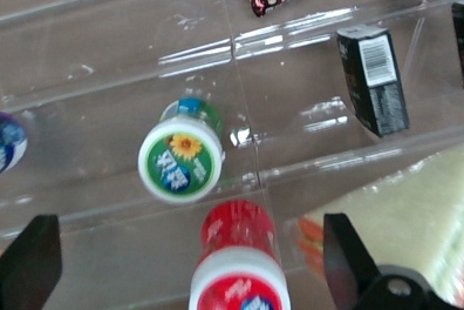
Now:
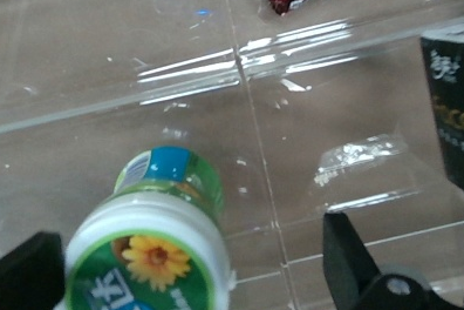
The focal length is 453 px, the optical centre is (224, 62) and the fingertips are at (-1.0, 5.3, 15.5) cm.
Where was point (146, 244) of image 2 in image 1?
[180, 137]
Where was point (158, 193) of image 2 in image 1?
[185, 116]
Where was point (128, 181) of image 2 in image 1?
[167, 115]
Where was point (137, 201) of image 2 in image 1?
[174, 119]
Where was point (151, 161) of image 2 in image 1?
[179, 104]
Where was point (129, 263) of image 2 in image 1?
[173, 147]
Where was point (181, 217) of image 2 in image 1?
[197, 126]
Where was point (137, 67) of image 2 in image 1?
[168, 51]
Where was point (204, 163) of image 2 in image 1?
[209, 106]
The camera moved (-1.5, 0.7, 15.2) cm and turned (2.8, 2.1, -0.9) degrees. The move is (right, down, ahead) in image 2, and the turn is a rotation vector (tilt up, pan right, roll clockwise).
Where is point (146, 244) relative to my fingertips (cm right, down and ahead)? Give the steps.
Match in image 1: (180, 137)
Lens distortion: small
Corrected for the turn = (180, 137) rotated by (-2.8, -2.1, 0.9) degrees = (161, 159)
Shift in y = 159 − 244 = -85 px
Pixels from centre = 159 − 62 = 97 px
Depth = (focal length × move down − pixels from centre × move ahead) / shift = (453 × 0.7 − 97 × 15.2) / (-85) = (317.1 − 1474.4) / (-85) = -1157.3 / (-85) = 13.6 cm
Right of the camera = (x − centre x) × depth / focal length = (146 − 224) × 13.6 / 453 = -2.3 cm
Down from the camera = (y − centre y) × depth / focal length = (244 − 62) × 13.6 / 453 = 5.5 cm
Offset = (right, down, depth) − fingertips = (-2.3, 5.5, 13.6) − (-1.0, 5.3, 15.5) = (-1.3, 0.2, -1.9) cm
Is that point where the fingertips would close? yes
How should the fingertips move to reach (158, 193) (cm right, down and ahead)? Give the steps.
Match in image 1: (185, 116)
Lens distortion: small
Corrected for the turn = (185, 116) rotated by (-2.8, -2.1, 0.9) degrees = (167, 138)
Shift in y = 138 − 193 = -55 px
Pixels from centre = 138 − 62 = 76 px
Depth = (focal length × move down − pixels from centre × move ahead) / shift = (453 × 0.7 − 76 × 15.2) / (-55) = (317.1 − 1155.2) / (-55) = -838.1 / (-55) = 15.2 cm
Right of the camera = (x − centre x) × depth / focal length = (158 − 224) × 15.2 / 453 = -2.2 cm
Down from the camera = (y − centre y) × depth / focal length = (193 − 62) × 15.2 / 453 = 4.4 cm
Offset = (right, down, depth) − fingertips = (-2.2, 4.4, 15.2) − (-1.0, 5.3, 15.5) = (-1.2, -0.9, -0.3) cm
Is that point where the fingertips would close? yes
